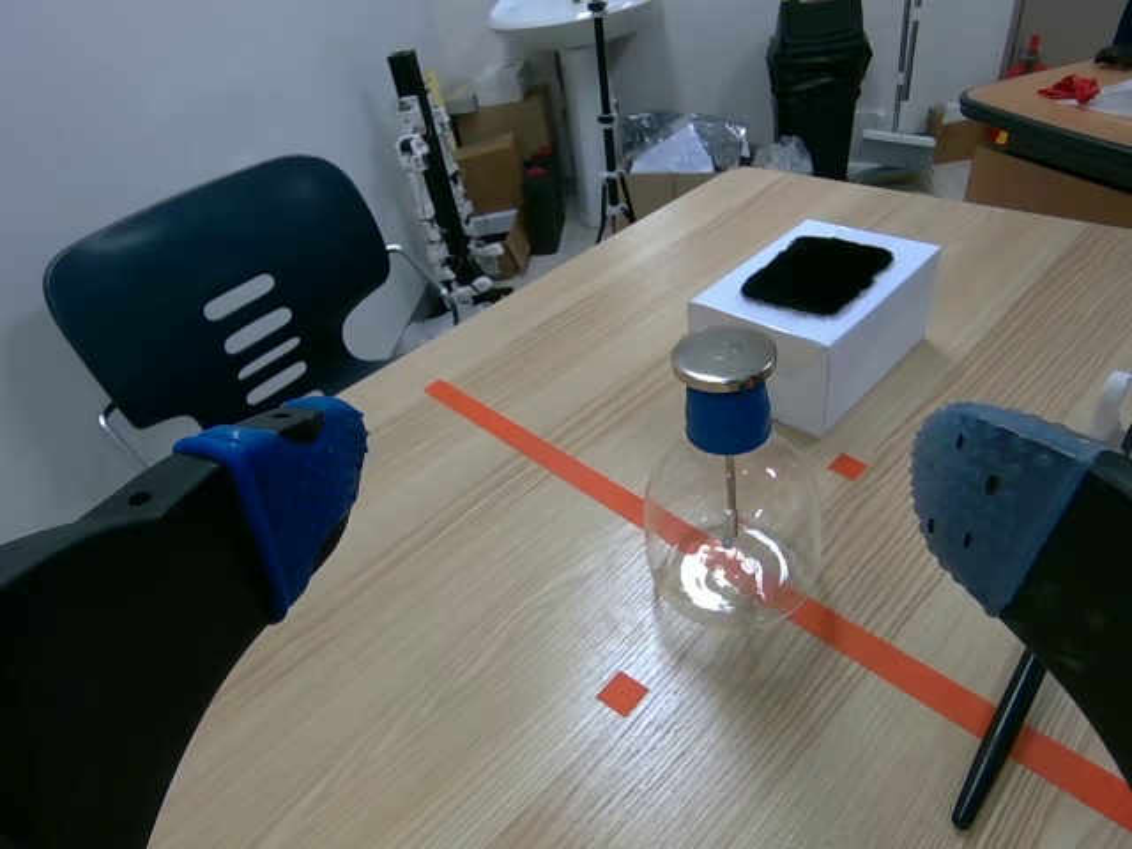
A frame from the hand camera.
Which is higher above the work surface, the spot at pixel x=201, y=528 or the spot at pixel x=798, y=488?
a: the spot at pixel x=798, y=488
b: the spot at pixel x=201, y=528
b
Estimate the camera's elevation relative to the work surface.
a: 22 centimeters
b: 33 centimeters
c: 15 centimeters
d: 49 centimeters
b
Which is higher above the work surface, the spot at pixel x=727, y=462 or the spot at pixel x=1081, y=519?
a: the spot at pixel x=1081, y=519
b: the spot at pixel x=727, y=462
a
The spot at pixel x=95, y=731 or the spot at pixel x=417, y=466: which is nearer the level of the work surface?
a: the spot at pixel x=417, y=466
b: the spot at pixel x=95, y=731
a
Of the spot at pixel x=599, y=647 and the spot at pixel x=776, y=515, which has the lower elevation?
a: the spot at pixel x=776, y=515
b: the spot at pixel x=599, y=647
b
